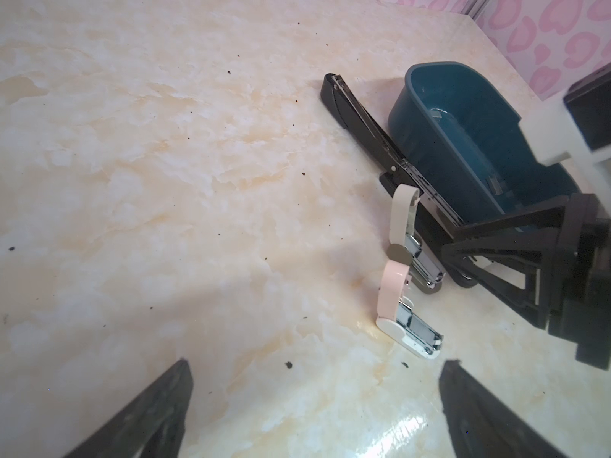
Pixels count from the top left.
Which is nearer to us in this shot, pixel (250, 90) or pixel (37, 200)?
Answer:
Pixel (37, 200)
Which is nearer to us in this shot, pixel (413, 29) or pixel (521, 373)?
Answer:
Pixel (521, 373)
Which is nearer to us in this shot, pixel (487, 124) or pixel (591, 31)?
Answer:
Pixel (487, 124)
camera to pixel (583, 41) distance pls
Report lengths in mm. Roughly is fine.
Answer:
About 507mm
